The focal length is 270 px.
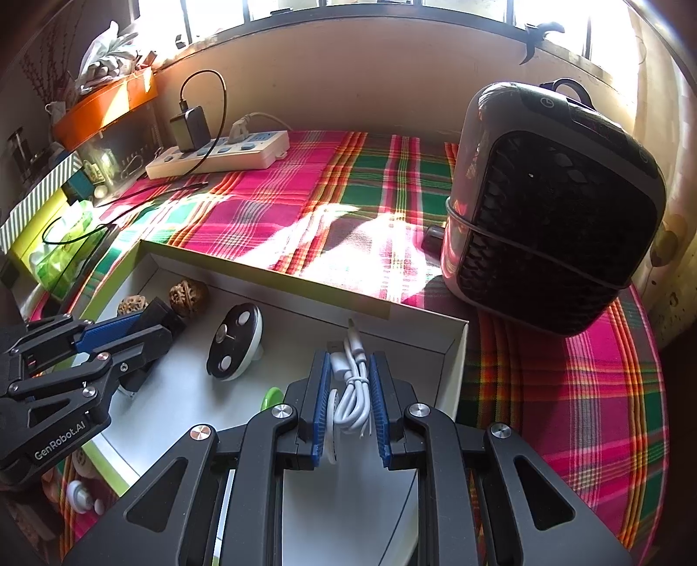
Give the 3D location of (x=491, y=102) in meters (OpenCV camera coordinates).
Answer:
(0.060, -0.078, 0.078)

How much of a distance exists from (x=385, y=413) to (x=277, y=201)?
0.722 ft

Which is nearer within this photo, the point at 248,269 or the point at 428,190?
the point at 248,269

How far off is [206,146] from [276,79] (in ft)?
0.537

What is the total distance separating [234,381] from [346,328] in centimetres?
7.1

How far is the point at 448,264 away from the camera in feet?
0.487

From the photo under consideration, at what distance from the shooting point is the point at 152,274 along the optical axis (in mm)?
188

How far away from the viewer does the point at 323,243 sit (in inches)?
7.89

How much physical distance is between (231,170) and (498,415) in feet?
1.209

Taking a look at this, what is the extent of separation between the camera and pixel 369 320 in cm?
13.6

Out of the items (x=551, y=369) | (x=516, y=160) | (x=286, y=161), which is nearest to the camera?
(x=516, y=160)

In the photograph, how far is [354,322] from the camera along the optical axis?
0.141m

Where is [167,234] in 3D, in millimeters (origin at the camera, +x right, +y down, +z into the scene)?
(-182, -58, 224)

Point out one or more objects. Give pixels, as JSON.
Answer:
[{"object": "coiled white cable", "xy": [355, 387]}]

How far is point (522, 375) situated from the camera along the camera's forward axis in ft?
0.420

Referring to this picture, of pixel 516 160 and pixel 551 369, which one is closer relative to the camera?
pixel 516 160

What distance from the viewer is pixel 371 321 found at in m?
0.135

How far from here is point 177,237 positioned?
0.717 ft
